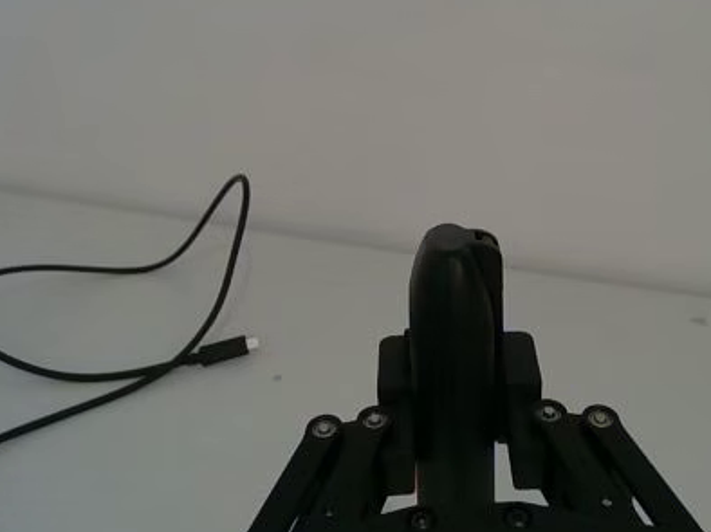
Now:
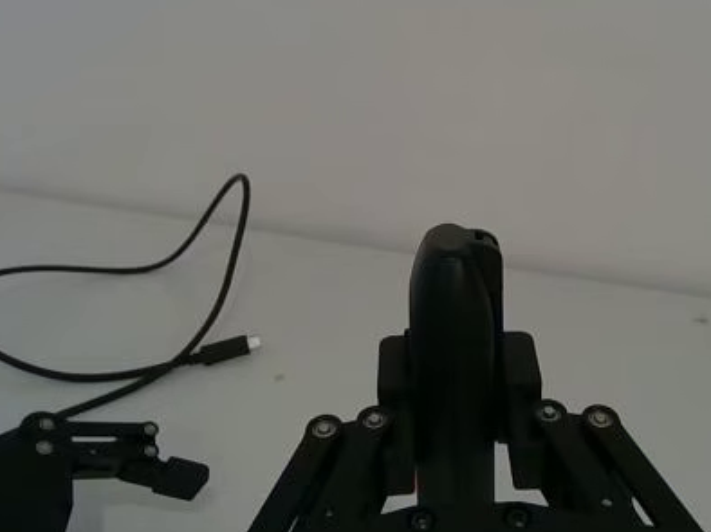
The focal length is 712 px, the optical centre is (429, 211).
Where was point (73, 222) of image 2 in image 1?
[72, 222]
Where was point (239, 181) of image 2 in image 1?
[238, 181]
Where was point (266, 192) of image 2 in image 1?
[266, 192]
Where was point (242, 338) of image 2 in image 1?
[241, 338]
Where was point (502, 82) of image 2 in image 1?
[503, 82]
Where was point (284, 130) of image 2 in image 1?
[284, 130]
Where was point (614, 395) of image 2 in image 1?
[614, 395]
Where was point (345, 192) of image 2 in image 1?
[345, 192]
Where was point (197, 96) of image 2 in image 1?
[197, 96]
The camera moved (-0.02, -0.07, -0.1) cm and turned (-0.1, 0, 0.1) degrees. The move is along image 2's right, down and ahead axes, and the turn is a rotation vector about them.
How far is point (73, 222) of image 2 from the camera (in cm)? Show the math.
In image 1: (72, 222)
Lens distortion: small
Without the rotation = (72, 222) rotated by (0.1, 0, -0.1) degrees = (72, 221)
Parallax in x = 72 − 73 = -1 px, too small to triangulate
Estimated depth ≈ 57.1 cm
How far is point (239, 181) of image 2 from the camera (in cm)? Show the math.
In image 1: (238, 181)
Lens distortion: small
Without the rotation = (238, 181) rotated by (0.1, 0, -0.1) degrees = (238, 180)
Parallax in x = 238 − 239 = -1 px, too small to triangulate
Estimated depth ≈ 58.3 cm
